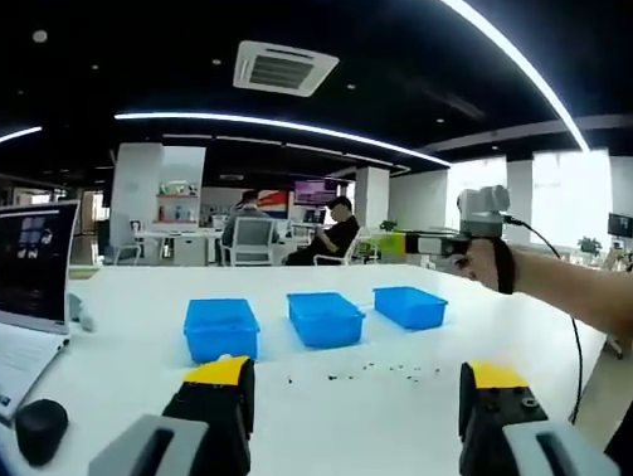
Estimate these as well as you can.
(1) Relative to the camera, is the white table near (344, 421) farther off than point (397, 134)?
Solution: No
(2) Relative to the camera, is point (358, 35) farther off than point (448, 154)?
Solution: No
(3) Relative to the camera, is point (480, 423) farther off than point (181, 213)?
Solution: No
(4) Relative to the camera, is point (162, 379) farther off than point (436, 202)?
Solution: No
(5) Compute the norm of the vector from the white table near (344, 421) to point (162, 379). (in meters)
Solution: 0.24 m
